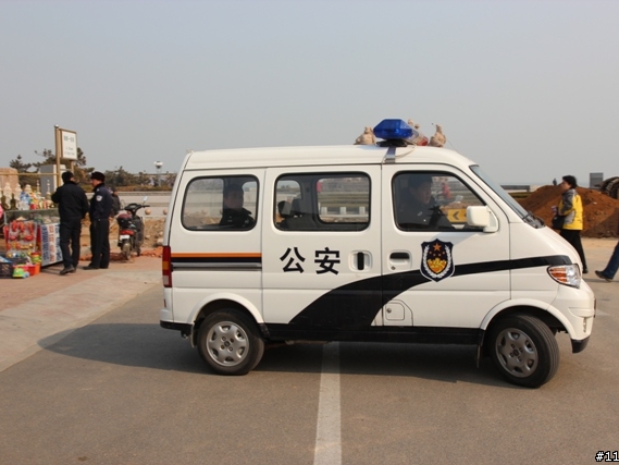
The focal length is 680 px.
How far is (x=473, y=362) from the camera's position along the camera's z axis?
6.84 m

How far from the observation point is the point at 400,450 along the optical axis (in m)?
4.68

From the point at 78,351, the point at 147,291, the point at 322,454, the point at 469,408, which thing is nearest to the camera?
the point at 322,454

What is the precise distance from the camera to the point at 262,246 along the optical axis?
20.8 feet

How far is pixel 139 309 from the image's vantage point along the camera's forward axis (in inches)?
404

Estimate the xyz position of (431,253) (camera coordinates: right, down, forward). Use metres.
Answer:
(1.08, 0.18, 5.99)

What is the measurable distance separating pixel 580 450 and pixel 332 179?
10.1 feet

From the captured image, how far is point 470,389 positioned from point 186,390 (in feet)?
8.37

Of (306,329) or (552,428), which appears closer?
(552,428)

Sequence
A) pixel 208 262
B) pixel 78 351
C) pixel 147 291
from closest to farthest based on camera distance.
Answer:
pixel 208 262 → pixel 78 351 → pixel 147 291

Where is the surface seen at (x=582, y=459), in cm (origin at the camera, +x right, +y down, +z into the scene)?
(181, 150, 447)

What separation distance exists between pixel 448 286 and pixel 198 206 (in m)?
2.52

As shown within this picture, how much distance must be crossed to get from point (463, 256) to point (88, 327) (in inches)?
216

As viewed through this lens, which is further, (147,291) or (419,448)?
(147,291)

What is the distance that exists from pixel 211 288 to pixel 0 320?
3938 mm

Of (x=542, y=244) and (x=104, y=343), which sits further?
(x=104, y=343)

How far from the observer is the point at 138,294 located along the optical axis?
38.4 ft

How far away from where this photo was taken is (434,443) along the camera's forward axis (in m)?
4.78

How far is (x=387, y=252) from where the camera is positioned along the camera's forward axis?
6070 mm

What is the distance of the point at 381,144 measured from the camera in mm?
6356

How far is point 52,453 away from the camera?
4776 mm

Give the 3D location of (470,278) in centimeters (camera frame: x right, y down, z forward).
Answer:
(141, 40, 593)

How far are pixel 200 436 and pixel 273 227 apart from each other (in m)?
2.11
